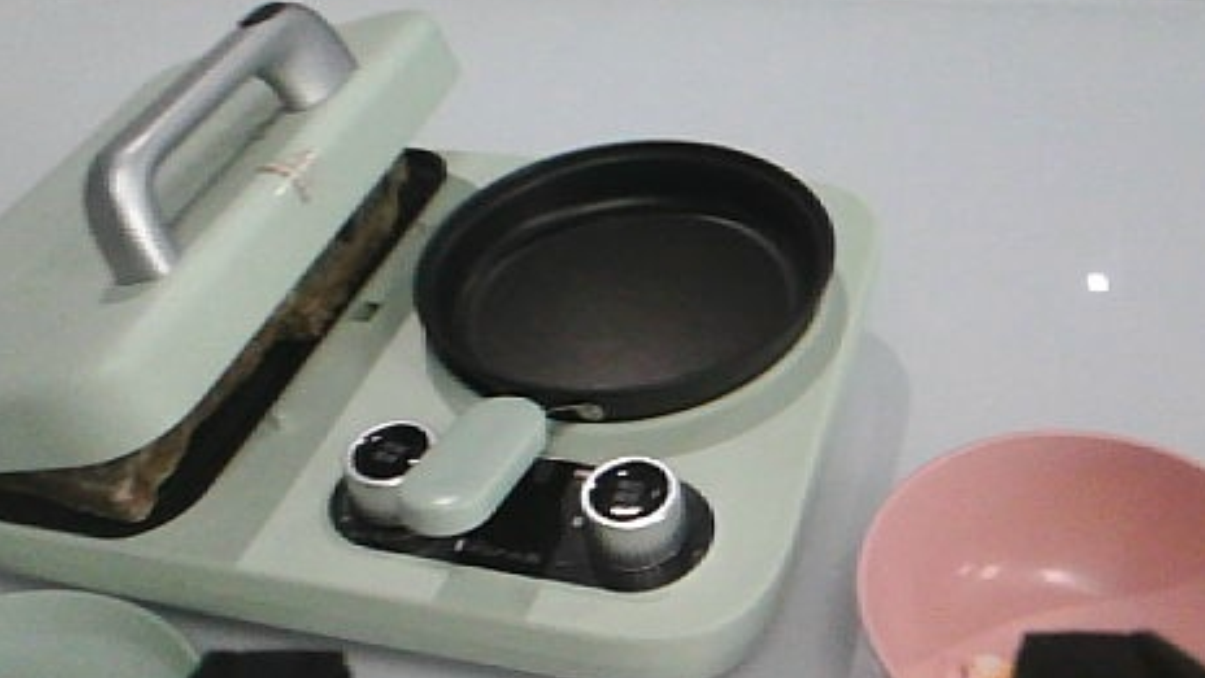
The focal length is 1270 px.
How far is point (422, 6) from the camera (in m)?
0.87
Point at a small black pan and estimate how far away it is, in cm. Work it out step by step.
Location: (627, 279)
Endpoints: (416, 280), (827, 280)
Size in the image = 827 - 416 = 411 px
Actual size ≈ 16.0 cm
Depth = focal length * actual size / size in the image = 1270 * 16.0 / 411 = 49.4 cm
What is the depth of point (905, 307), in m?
0.58
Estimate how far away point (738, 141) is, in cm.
69.8
